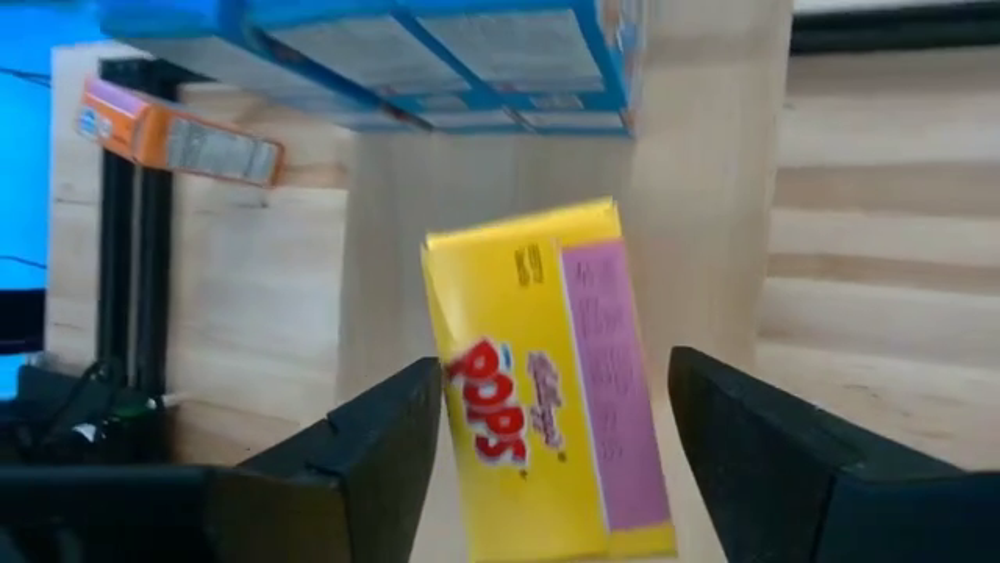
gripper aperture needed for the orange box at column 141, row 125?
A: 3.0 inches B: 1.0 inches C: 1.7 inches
C
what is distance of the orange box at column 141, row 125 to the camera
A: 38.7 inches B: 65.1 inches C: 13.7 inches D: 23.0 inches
C
